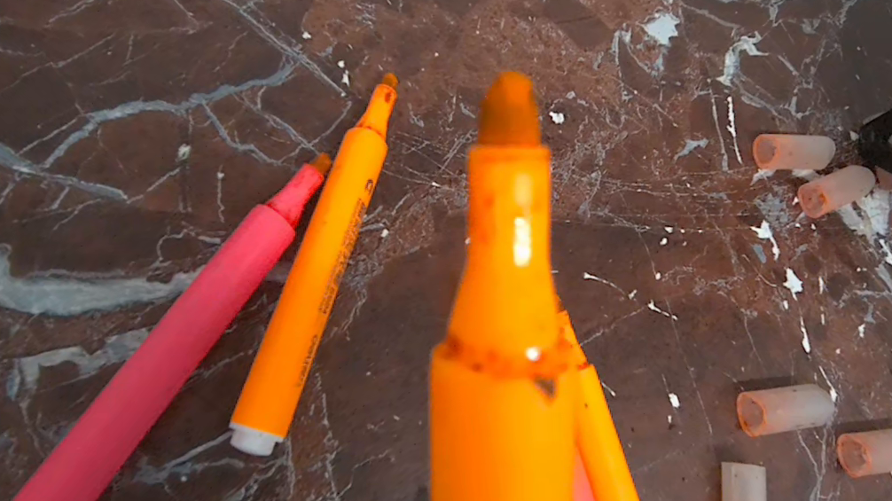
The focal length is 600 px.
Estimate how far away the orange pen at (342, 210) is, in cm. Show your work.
Real size ≈ 12.1 cm
Opposite edges: (248, 453), (394, 78)
Apparent size = √((394 − 248)² + (453 − 78)²) = 402 px
Depth = focal length × real size ÷ apparent size = 600 × 12.1 ÷ 402 = 18.1 cm
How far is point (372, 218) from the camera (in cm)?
20.9
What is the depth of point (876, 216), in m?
0.298
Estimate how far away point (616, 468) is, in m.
0.199
